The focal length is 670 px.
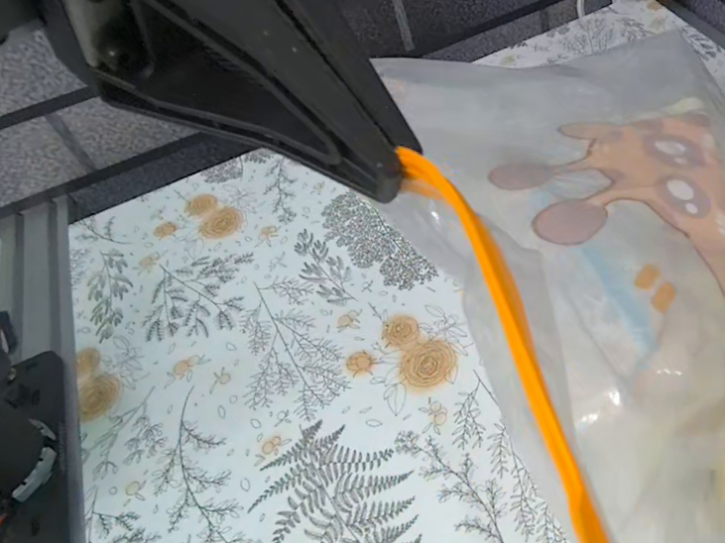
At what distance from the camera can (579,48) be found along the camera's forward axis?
758mm

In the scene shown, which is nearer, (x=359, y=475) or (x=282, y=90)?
(x=282, y=90)

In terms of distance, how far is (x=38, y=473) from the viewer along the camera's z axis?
1.891 feet

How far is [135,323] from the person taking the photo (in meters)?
0.670

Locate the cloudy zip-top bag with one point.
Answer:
(608, 189)

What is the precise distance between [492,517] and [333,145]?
1.176 ft

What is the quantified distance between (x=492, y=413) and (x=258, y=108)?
375mm

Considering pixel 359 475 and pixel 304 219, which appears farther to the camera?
pixel 304 219

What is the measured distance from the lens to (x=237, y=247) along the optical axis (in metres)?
0.696

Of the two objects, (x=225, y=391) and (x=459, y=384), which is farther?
(x=225, y=391)

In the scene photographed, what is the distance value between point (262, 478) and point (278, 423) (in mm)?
40

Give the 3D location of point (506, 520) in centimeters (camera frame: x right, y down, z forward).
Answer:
(9.6, 15.3, 44.5)

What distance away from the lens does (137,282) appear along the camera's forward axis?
27.67 inches

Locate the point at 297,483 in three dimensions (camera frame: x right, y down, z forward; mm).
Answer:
(-37, 136, 516)

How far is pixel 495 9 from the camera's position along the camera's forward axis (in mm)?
814

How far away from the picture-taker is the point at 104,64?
0.574 feet

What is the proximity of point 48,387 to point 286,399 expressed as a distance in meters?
0.196

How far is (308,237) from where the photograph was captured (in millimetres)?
675
